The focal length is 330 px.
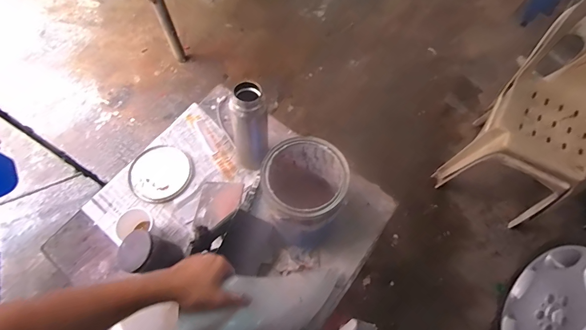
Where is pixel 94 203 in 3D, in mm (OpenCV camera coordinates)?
(-484, 94, 818)

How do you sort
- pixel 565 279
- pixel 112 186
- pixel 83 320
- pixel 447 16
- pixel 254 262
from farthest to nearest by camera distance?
pixel 447 16 > pixel 565 279 > pixel 112 186 > pixel 254 262 > pixel 83 320

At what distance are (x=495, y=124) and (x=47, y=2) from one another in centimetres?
264.8

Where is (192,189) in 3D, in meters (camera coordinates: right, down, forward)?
(-0.250, 0.060, 0.831)

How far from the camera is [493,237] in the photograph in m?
1.521

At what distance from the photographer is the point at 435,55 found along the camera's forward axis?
6.468ft

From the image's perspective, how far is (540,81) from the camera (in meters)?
1.247

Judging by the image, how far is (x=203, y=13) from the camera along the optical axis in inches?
84.27

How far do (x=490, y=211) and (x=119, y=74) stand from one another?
6.757ft

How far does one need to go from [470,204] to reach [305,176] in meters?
1.134

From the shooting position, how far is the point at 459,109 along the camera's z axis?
1828 millimetres

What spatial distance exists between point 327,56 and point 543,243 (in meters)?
1.400

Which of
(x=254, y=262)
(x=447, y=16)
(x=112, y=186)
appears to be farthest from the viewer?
(x=447, y=16)

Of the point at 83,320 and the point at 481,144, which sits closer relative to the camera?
the point at 83,320

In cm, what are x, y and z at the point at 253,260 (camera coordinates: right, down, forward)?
(-8.6, 20.8, 72.8)

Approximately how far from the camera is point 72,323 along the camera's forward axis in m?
0.418

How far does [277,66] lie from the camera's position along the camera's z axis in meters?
1.947

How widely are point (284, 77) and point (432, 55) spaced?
88.3 centimetres

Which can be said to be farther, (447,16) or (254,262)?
(447,16)

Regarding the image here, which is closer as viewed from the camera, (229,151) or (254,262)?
(254,262)

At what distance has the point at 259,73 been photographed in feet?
6.362

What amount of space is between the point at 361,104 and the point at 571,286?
118.5 centimetres

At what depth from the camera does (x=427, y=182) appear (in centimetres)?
163.0
